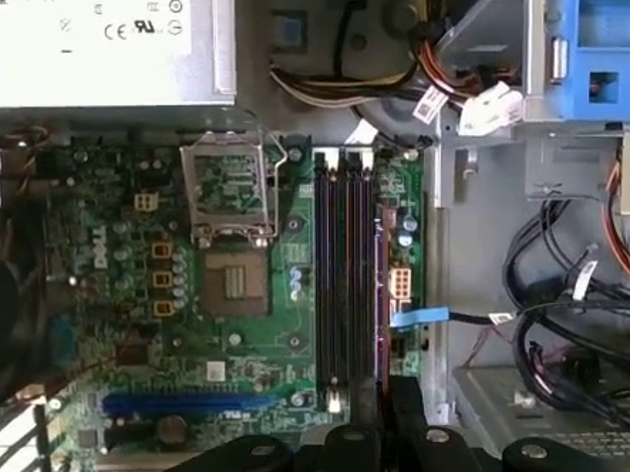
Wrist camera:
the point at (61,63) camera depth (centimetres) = 20
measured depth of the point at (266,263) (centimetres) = 36
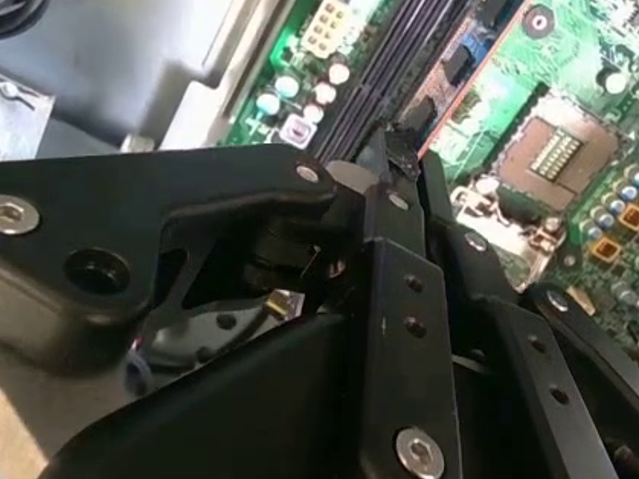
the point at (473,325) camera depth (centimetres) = 10
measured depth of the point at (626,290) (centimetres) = 26
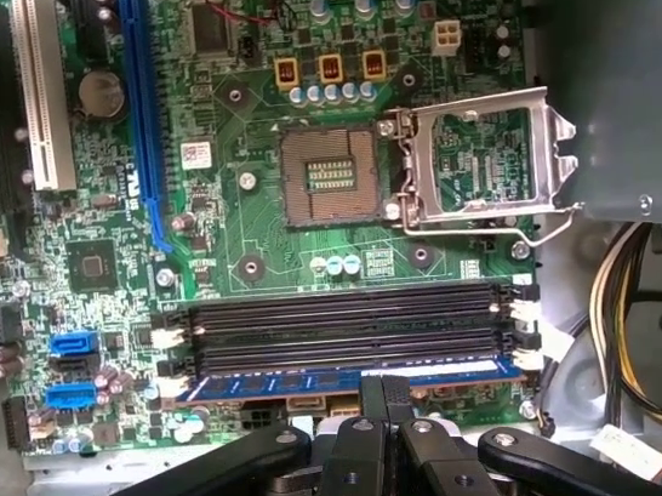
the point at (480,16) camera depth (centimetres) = 20
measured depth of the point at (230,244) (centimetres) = 21
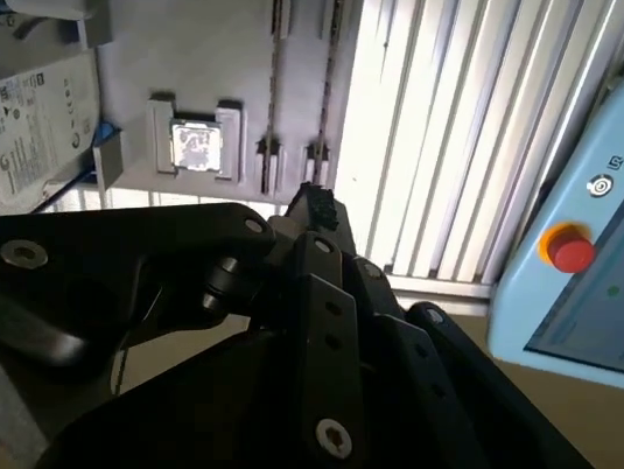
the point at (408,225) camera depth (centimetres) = 38
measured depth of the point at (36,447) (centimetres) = 6
